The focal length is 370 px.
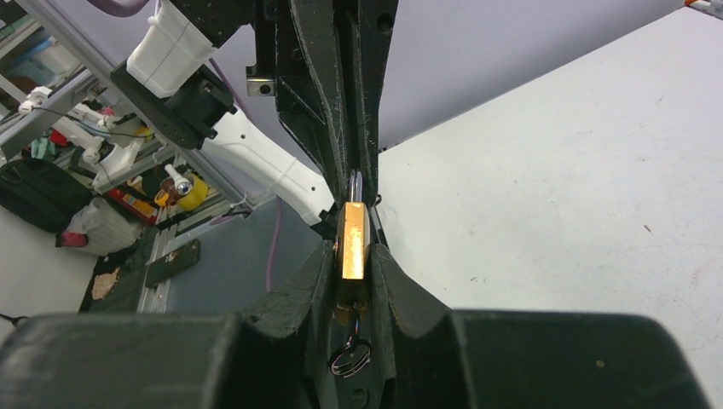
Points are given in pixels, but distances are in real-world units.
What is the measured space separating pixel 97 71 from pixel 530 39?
0.80 meters

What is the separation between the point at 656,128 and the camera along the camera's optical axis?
0.57 metres

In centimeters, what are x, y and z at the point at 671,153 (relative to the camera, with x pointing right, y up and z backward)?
(46.0, 7.4, -53.8)

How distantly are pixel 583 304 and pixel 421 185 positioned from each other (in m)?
0.34

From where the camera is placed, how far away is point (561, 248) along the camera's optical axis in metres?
0.52

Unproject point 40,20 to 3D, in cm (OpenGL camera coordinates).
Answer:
(-46.8, 27.1, -53.8)

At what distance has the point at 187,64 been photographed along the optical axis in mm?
367

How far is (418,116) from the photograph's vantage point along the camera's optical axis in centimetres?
82.3

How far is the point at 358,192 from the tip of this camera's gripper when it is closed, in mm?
24

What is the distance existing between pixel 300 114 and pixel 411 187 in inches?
21.09

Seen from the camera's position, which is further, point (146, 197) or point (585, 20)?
point (146, 197)

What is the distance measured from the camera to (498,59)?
0.76m

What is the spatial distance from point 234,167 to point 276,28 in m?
0.69

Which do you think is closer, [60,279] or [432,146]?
[432,146]

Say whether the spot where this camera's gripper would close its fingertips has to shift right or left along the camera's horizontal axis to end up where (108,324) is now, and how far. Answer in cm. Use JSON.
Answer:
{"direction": "left", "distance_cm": 2.0}

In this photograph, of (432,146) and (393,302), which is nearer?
(393,302)

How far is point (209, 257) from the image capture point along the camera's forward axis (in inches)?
32.78

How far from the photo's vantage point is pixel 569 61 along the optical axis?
79.7cm

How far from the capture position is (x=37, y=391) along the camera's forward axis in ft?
0.10

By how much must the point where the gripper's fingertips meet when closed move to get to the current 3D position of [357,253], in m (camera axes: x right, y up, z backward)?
(0.003, 0.002, 0.027)

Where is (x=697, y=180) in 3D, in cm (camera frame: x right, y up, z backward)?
(46.5, 3.3, -50.1)

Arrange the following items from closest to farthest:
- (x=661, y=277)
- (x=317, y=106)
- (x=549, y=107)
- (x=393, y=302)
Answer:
(x=393, y=302) → (x=317, y=106) → (x=661, y=277) → (x=549, y=107)

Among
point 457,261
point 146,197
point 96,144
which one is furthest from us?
point 146,197

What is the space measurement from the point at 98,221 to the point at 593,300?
8.662 ft

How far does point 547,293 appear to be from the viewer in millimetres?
495

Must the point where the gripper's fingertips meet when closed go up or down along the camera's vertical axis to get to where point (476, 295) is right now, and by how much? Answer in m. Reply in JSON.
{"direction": "down", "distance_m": 0.114}

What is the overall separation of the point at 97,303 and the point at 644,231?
9.124 feet
